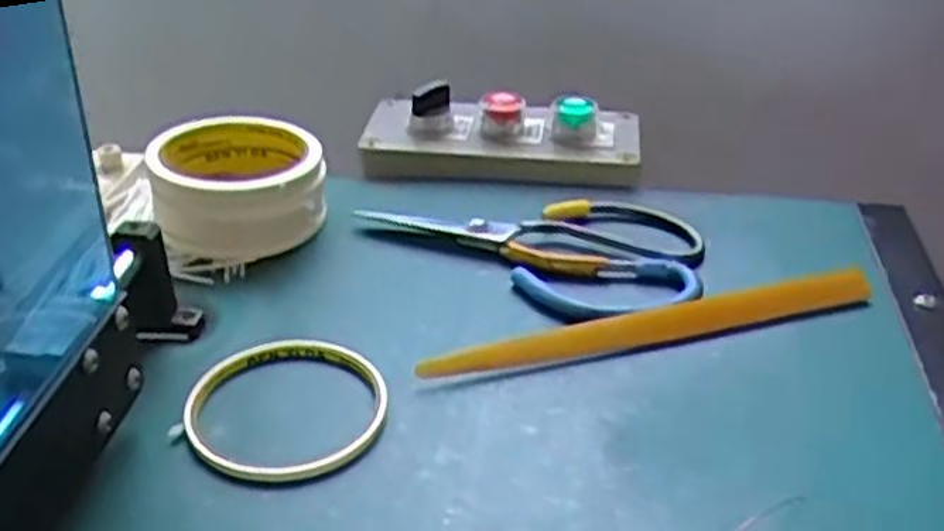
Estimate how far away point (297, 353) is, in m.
0.41
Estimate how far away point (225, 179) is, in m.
0.52
